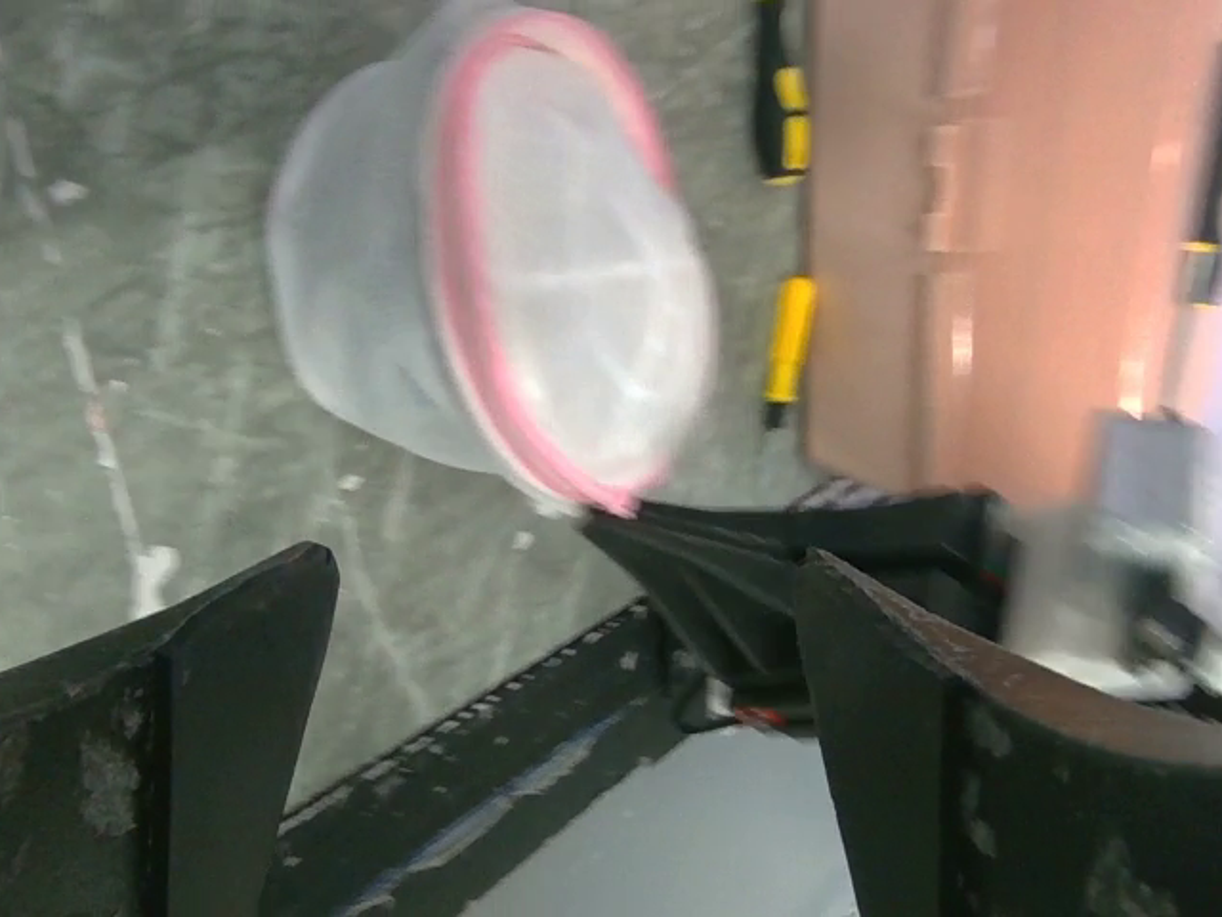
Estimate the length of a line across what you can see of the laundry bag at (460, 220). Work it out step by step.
Real span: about 16.1 cm
Endpoints: (291, 149), (715, 328)
Apparent span = sqrt((715 - 291)^2 + (328 - 149)^2) = 460 px
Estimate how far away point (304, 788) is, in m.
0.35
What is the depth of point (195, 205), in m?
0.27
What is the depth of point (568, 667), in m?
0.46
